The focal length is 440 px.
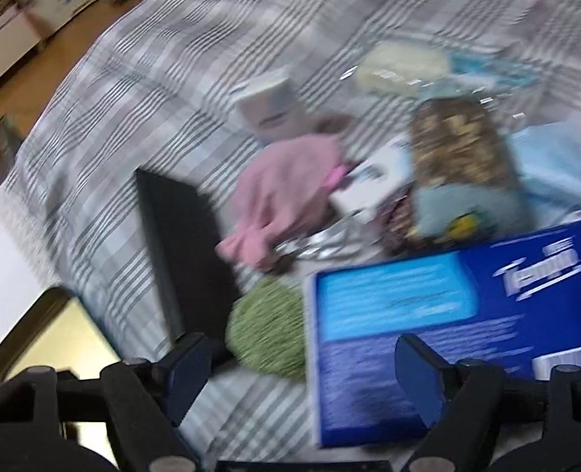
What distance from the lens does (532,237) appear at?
0.198 meters

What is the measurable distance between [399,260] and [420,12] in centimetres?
35.7

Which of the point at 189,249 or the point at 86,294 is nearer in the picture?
the point at 189,249

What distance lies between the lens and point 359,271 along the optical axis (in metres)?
0.230

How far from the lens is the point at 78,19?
2.254m

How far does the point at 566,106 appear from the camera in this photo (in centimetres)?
29.7

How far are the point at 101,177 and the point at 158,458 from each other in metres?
0.462

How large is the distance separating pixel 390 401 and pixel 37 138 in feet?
2.222

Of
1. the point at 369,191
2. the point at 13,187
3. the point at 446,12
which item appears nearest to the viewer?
the point at 369,191

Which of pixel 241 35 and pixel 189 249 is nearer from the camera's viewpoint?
pixel 189 249

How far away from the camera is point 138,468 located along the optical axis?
0.055 m

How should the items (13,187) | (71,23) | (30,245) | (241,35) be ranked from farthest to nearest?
(71,23) > (13,187) > (30,245) > (241,35)

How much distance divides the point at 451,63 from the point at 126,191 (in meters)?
0.345

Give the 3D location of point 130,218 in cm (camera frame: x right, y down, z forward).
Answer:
(-15.9, -1.8, 42.3)

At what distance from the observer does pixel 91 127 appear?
540 mm

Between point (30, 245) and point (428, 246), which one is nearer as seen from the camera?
point (428, 246)

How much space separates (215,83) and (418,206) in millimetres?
334

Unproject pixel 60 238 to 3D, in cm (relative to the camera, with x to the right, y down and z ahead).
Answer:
(-27.8, 0.3, 48.6)

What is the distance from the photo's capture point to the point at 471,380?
0.082 metres

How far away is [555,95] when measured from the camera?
12.02 inches

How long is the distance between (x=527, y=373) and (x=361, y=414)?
0.080m

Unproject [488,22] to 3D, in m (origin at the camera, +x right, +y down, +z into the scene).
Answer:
(0.205, -0.223, 0.391)

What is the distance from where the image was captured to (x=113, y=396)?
76 millimetres
